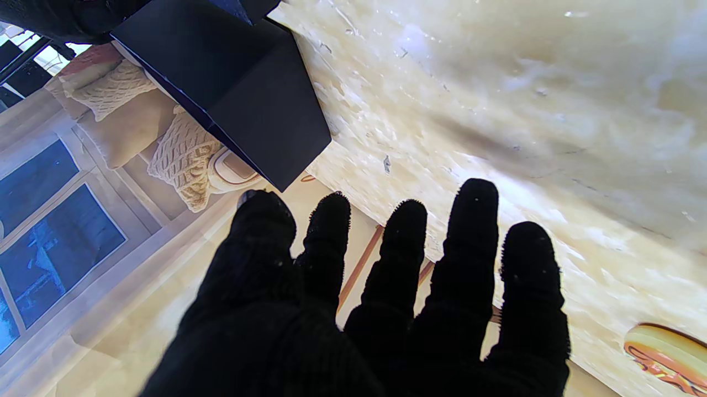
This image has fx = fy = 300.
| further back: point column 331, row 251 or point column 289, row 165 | point column 289, row 165 |
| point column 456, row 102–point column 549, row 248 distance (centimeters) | 7.6 |
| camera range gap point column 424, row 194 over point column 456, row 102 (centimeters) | 11.7 |
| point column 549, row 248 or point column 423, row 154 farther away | point column 423, row 154 |
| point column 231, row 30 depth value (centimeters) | 20.1 |
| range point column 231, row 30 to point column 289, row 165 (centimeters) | 11.5 |
